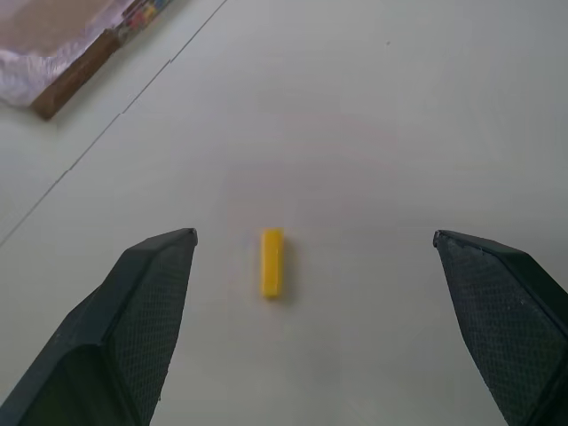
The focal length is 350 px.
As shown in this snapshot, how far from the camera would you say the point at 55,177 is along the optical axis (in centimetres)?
22.8

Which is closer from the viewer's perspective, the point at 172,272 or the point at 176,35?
the point at 172,272

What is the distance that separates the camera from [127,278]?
6.7cm

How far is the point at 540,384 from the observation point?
61 mm

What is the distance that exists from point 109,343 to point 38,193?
215 millimetres

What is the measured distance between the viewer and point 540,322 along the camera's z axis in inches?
2.40

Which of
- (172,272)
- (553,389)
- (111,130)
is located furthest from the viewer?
(111,130)

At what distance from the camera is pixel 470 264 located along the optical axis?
0.275ft

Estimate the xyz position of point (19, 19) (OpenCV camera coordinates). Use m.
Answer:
(-0.219, -0.161, 0.286)

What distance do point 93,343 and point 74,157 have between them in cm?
21.7

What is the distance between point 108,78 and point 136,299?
0.830 ft

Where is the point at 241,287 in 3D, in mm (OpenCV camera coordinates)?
(-21, 36, 175)

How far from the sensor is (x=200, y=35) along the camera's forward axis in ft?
0.888

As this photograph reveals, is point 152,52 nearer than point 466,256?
No

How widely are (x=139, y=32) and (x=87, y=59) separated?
0.048 m

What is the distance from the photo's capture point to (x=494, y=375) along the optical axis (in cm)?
7.4

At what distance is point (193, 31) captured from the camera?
27.4cm

